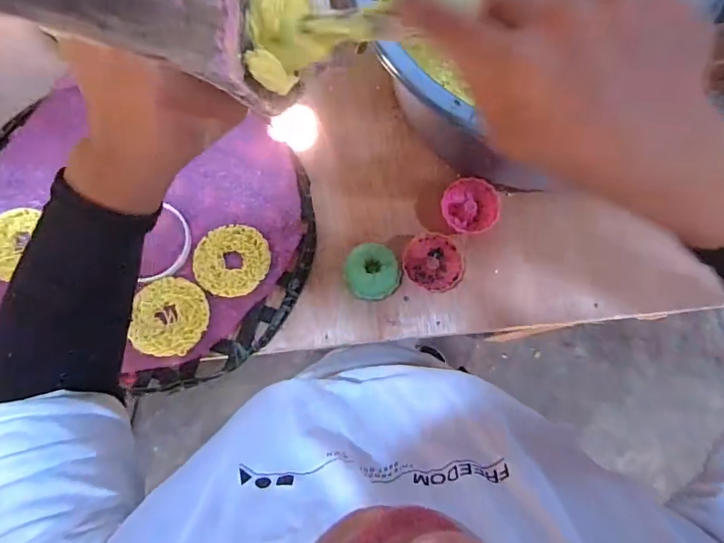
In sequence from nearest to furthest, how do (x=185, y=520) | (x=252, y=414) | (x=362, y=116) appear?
(x=185, y=520)
(x=252, y=414)
(x=362, y=116)

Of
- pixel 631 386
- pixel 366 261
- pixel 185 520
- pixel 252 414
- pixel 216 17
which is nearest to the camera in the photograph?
pixel 216 17

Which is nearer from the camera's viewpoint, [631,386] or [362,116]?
[362,116]

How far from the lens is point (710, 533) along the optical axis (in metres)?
0.20

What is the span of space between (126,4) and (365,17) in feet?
0.35

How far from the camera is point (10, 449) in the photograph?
0.28 meters

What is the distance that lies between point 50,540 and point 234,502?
8.9 centimetres

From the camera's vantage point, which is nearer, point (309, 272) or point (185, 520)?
point (185, 520)

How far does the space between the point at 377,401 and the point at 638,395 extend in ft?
3.98

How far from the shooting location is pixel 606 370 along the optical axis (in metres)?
1.30

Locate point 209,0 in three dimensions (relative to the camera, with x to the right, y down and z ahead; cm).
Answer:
(-6.1, -10.8, 18.6)

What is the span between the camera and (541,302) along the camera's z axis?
487 mm

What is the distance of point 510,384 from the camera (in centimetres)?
136.9

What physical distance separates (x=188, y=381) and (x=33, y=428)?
196mm

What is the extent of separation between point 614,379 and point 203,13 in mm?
1416

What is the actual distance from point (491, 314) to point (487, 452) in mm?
226

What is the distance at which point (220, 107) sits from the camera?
253 mm

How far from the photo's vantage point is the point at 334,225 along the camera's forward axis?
20.11 inches

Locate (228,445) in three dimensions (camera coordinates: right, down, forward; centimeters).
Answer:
(-8.9, 11.6, 31.0)

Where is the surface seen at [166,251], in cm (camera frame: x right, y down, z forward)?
(-20.8, -2.1, 49.8)

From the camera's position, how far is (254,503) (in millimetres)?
271

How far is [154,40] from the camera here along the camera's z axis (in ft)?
0.52
